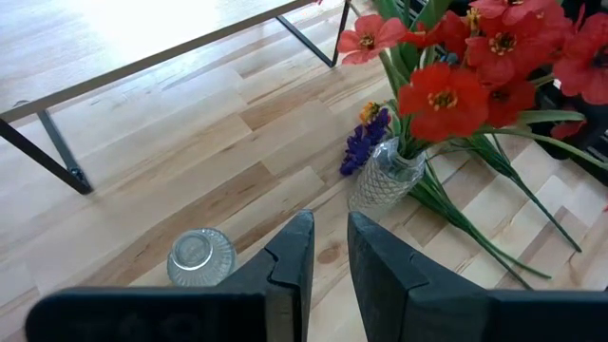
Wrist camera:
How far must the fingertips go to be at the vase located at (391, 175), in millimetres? Approximately 204 millimetres.
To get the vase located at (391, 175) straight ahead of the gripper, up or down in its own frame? In the end effector's frame, pointing straight at the vase located at (391, 175) requires the gripper to move down.
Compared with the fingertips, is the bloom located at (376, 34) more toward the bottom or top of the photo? The bloom located at (376, 34) is nearer the top of the photo than the fingertips.
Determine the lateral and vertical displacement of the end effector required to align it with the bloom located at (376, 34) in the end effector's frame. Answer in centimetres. The in-plane displacement from the gripper axis to the bloom located at (376, 34) amounts to 3.2 centimetres to the right and 7.1 centimetres up.
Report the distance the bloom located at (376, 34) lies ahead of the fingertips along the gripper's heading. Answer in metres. It's 0.105 metres.
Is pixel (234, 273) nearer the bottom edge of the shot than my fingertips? Yes.
